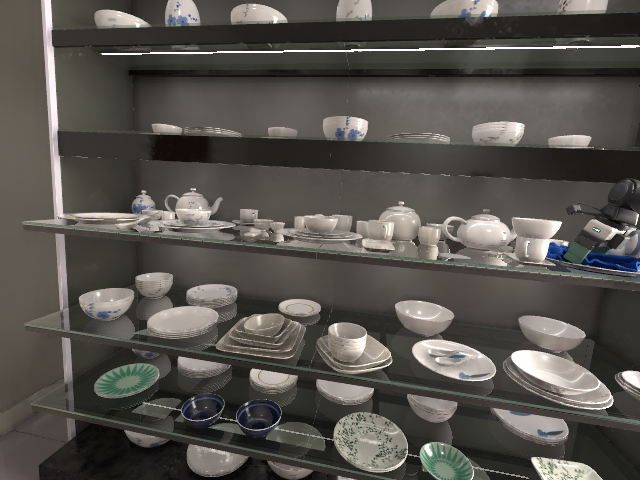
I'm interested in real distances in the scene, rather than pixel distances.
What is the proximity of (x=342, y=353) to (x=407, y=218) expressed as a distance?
52.2 cm

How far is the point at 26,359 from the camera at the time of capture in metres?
1.44

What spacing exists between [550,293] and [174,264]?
165.8 centimetres

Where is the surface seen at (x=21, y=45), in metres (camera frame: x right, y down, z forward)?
(-1.263, -0.823, 1.309)

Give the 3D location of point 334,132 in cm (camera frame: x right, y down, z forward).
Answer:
(4.9, -36.2, 104.2)

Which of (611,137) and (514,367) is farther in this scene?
(611,137)

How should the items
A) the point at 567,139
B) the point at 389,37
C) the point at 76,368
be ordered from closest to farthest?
the point at 389,37 → the point at 567,139 → the point at 76,368

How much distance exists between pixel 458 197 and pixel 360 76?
24.69 inches

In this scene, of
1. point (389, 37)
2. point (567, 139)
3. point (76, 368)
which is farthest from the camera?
point (76, 368)

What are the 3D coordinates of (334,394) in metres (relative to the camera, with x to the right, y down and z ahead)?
(0.057, 0.607, 1.216)

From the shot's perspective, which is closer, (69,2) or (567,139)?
(567,139)

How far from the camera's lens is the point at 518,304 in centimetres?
126.1

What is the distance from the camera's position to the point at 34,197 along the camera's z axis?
141.1 centimetres

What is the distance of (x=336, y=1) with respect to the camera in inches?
48.46

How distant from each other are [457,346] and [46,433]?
1.79 meters

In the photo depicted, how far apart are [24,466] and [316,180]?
1.63m

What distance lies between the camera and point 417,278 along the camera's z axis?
131.8 cm

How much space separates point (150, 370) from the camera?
1.31 metres

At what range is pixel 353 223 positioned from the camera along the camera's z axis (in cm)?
133.5

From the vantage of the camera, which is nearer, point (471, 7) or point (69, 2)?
point (471, 7)

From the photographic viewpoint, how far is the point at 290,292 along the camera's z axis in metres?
1.43

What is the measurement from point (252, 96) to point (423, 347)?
121.0 cm

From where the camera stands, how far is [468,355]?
1.01m
